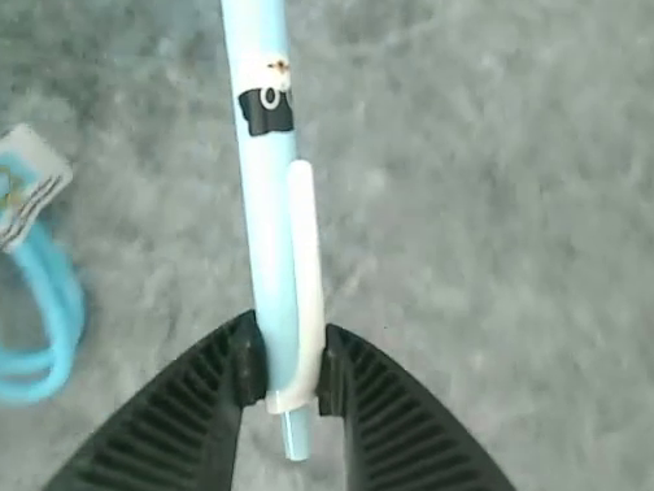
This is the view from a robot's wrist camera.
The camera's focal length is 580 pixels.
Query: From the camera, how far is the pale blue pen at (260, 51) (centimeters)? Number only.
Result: 11.3
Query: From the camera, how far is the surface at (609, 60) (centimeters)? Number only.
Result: 15.9
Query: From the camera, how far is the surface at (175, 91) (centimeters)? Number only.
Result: 16.1
